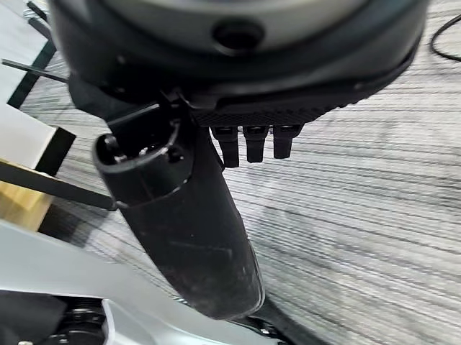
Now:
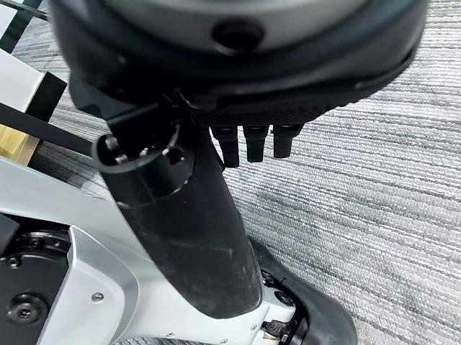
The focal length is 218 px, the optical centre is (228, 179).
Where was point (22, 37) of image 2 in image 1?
[33, 90]
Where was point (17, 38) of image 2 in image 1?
[28, 90]
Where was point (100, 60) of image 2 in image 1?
on the gripper
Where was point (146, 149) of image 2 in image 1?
on the gripper
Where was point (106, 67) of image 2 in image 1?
on the gripper
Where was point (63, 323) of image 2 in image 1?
out of view
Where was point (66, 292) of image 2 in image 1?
out of view
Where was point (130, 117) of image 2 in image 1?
on the gripper
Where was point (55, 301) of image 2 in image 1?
out of view
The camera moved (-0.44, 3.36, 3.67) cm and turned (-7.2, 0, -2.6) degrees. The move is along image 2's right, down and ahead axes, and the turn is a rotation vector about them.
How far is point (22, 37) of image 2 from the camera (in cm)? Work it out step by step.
Same point in image 1: (33, 90)
Lens distortion: small
Without the rotation = (33, 90) rotated by (7.2, 0, 2.6) degrees = (25, 46)
Parallax in y = 46 - 37 = 9 px, too small to triangulate
Depth by eye ≈ 106.3 cm
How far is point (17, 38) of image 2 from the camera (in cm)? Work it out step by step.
Same point in image 1: (28, 90)
Lens distortion: small
Without the rotation = (28, 90) rotated by (7.2, 0, 2.6) degrees = (20, 46)
Parallax in y = 46 - 38 = 8 px, too small to triangulate
Depth by eye ≈ 110.0 cm
